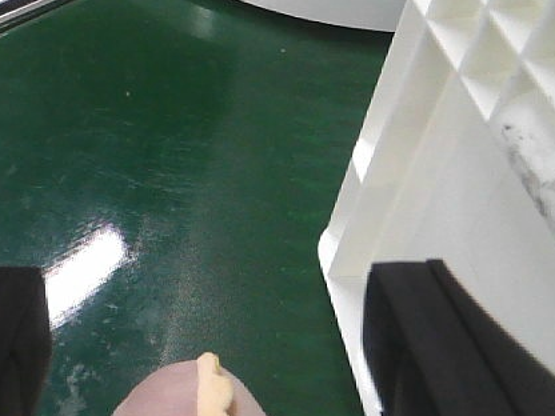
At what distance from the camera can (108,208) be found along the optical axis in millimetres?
372

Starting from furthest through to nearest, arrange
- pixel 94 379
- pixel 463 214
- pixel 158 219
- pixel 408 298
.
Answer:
pixel 158 219
pixel 94 379
pixel 463 214
pixel 408 298

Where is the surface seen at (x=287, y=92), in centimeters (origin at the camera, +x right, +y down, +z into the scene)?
(0.7, -7.8, 44.8)

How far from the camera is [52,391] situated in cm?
31.0

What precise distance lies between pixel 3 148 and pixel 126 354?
15.4cm

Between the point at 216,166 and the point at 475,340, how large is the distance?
316mm

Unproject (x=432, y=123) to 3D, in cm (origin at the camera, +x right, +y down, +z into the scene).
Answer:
(5.9, -3.2, 25.7)

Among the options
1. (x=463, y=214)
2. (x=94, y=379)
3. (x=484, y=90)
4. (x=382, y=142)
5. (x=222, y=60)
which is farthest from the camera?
(x=222, y=60)

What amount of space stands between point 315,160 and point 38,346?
0.322 meters

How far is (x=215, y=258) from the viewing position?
1.193 feet

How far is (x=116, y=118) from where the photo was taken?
41.4cm

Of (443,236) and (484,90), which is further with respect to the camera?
(443,236)

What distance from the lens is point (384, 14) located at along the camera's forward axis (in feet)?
1.557

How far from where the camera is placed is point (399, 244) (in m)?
0.300

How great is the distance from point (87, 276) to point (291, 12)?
252 mm

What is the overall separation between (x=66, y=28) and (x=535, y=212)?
14.65 inches

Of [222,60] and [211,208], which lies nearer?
[211,208]

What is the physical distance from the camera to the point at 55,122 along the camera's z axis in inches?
15.97

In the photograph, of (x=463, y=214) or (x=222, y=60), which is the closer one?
(x=463, y=214)

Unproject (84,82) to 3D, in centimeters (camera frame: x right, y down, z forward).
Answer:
(-13.0, -8.5, 43.1)

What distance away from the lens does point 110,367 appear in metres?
0.320

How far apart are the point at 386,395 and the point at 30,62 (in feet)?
1.310

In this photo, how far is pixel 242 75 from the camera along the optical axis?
0.453m
